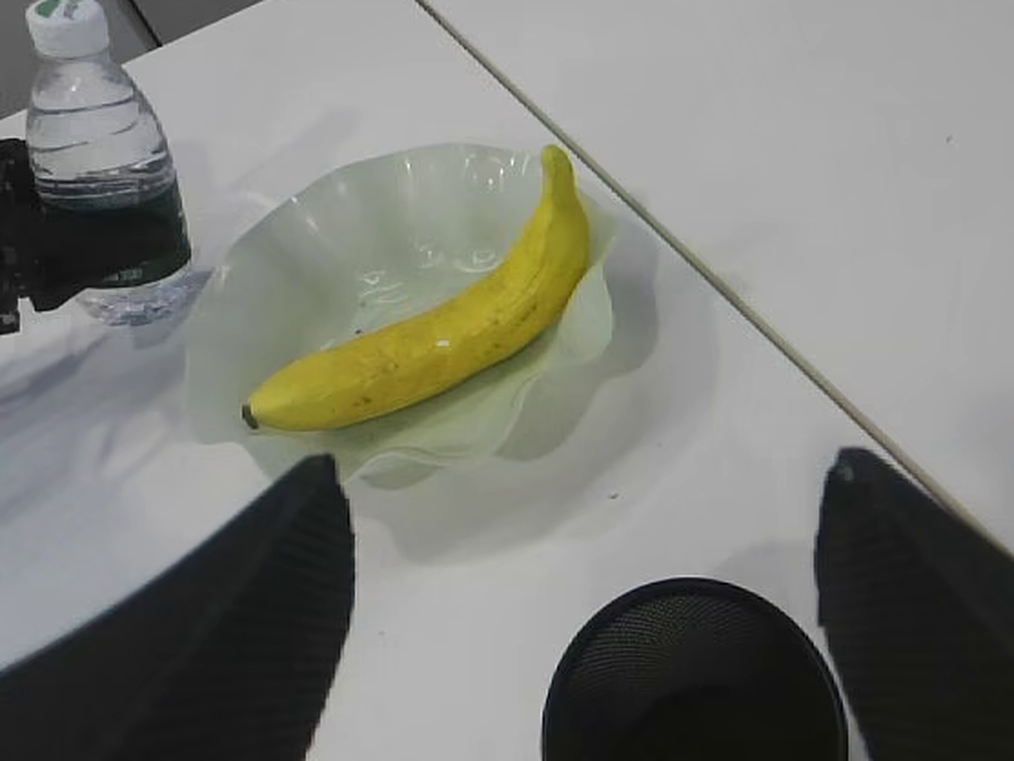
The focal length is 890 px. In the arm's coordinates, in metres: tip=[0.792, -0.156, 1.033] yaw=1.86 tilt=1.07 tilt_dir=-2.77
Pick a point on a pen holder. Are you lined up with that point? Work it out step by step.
Pen holder: pixel (692, 679)
Going straight down, the gripper lands: below the image
Gap right in the image ≈ 0.010 m
Gap up in the image ≈ 0.028 m
Image right, in the arm's axes = (cos(yaw), sin(yaw)) = (cos(1.86), sin(1.86)) = (-0.285, 0.958)
Image up, in the arm's axes = (-sin(yaw), cos(yaw)) = (-0.958, -0.285)
Move = gap right × image right + gap up × image up = 0.010 × (-0.285, 0.958) + 0.028 × (-0.958, -0.285) = (-0.030, 0.002) m
Goal = tip + move = (0.792, -0.156) + (-0.030, 0.002) = (0.762, -0.154) m
Length of the move = √((-0.030)² + 0.002²) = 0.030 m
Lined up (within 0.02 m)? 0.030 ≥ 0.02, so no
